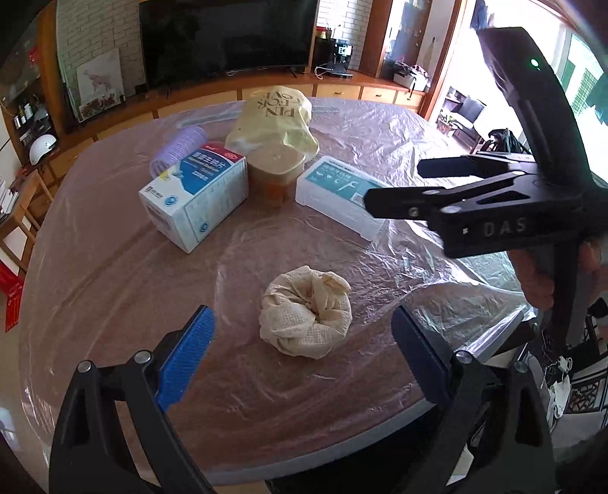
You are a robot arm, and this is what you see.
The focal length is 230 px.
**Would turning the camera to the left make the purple roll drift toward the edge of the frame?**
no

**When handing tools across in bottom-to-top image order, which of the gold-lidded jar or the crumpled beige tissue wad passes over last?**
the gold-lidded jar

**The arm nudges the purple roll directly toward the gold-lidded jar. In which image direction does the purple roll move, right or left?**
right

